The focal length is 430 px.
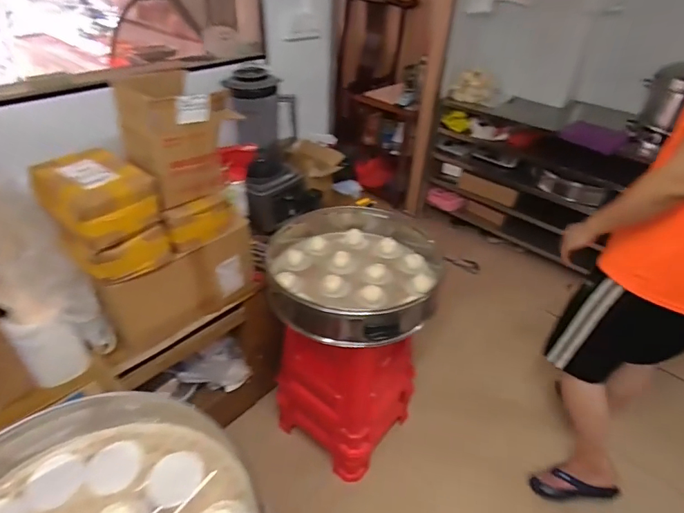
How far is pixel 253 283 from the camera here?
134.6cm

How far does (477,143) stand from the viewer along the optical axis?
250.8 centimetres

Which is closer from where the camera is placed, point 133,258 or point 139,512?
point 139,512

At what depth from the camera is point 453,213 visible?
2.755 meters

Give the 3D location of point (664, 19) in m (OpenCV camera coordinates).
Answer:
(1.457, -1.070, 1.925)

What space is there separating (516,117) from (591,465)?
1.750m

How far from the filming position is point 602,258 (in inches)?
45.95

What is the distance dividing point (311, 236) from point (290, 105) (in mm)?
452

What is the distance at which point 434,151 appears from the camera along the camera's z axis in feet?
8.386

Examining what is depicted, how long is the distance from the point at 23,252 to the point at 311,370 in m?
0.841

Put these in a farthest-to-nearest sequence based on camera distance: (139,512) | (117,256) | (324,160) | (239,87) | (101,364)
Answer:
(324,160)
(239,87)
(101,364)
(117,256)
(139,512)

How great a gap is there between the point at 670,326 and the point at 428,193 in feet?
5.782

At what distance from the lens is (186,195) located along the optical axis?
1043 millimetres

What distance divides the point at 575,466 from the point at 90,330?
60.66 inches

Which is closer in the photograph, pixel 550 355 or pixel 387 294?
pixel 387 294

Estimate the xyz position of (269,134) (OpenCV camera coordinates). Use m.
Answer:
(-0.287, -0.480, 1.676)

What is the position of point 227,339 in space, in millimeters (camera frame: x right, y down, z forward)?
(-390, 282, 1454)

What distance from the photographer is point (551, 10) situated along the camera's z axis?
2.264 m

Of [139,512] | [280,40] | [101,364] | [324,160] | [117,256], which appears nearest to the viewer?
[139,512]

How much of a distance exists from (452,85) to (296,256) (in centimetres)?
166.0

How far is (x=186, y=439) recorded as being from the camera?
750 mm

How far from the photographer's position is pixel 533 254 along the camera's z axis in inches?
101.22

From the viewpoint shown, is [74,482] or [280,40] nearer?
[74,482]
